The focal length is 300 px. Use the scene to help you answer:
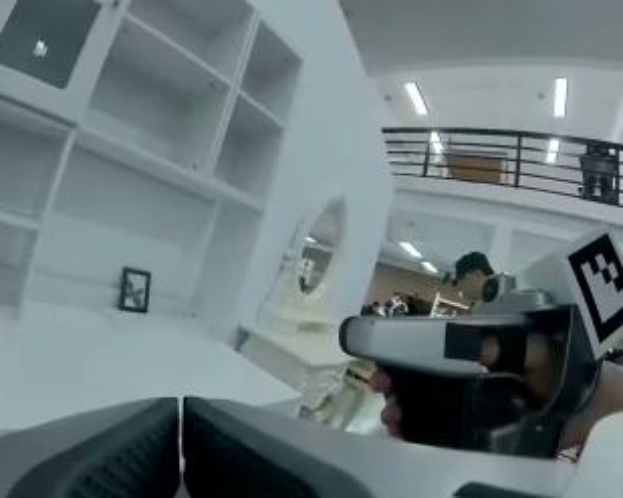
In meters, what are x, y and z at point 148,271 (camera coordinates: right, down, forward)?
(-0.617, 0.089, 1.058)

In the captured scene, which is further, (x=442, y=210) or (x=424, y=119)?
(x=424, y=119)

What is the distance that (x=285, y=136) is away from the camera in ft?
3.98

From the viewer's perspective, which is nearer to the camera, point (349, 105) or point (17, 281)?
point (17, 281)

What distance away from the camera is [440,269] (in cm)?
771.5

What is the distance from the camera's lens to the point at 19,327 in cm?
48.5

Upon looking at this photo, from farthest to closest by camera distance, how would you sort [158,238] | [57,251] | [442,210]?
[442,210] → [158,238] → [57,251]

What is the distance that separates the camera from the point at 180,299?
1.22 metres

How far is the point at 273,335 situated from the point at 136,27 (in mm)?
1456

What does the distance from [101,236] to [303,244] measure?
46.44 inches

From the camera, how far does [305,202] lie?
72.72 inches

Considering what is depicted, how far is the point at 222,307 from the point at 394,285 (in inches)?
292.09

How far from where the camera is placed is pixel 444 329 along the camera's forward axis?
0.580ft

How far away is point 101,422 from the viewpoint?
0.225 ft

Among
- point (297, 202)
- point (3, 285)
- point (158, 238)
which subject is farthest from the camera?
point (297, 202)

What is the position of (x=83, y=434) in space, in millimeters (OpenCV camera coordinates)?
(-57, 54, 60)

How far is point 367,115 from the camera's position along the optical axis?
246.2 centimetres

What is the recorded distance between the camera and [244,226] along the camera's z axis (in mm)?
1220

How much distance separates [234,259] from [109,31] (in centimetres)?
91.3

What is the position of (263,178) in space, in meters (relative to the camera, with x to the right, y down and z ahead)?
(-0.180, -0.280, 1.200)

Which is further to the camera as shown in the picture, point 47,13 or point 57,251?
point 57,251

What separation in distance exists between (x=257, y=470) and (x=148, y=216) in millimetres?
1125

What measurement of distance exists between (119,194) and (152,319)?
0.49 meters
